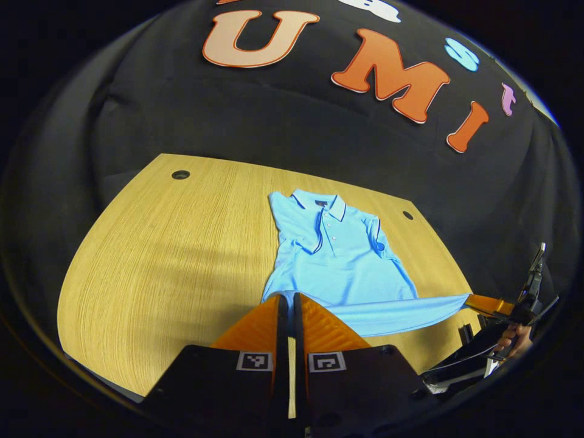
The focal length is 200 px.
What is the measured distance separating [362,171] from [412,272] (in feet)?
1.488

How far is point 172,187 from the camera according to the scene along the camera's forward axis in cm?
46.9

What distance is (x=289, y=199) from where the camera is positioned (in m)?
0.530

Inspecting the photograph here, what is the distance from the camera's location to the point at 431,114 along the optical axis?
17.75 inches

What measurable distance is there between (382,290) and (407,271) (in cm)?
13.7

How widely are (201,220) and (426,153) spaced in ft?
2.672

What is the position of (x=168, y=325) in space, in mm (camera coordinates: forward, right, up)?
(213, -192, -185)

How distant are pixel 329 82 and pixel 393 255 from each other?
577mm

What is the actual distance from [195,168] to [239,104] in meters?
0.273

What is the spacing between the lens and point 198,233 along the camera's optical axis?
377mm

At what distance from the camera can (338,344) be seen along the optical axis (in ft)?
0.256

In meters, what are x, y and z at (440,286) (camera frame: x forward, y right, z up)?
(0.415, 0.436, -0.222)

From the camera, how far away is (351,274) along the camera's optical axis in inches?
15.08

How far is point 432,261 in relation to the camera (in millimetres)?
500

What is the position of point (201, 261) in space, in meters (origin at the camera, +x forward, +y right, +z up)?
(0.328, -0.170, -0.089)

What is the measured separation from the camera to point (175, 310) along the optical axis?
23.8 centimetres

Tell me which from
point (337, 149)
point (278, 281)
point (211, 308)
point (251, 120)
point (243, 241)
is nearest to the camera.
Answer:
point (211, 308)

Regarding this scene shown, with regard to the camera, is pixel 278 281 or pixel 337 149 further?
pixel 337 149

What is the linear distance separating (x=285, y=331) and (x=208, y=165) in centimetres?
64.7

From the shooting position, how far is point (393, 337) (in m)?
0.272

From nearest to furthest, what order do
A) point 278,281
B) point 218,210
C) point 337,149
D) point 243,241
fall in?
point 278,281
point 243,241
point 218,210
point 337,149

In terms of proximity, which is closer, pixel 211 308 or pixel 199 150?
pixel 211 308

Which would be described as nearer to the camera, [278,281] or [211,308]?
[211,308]
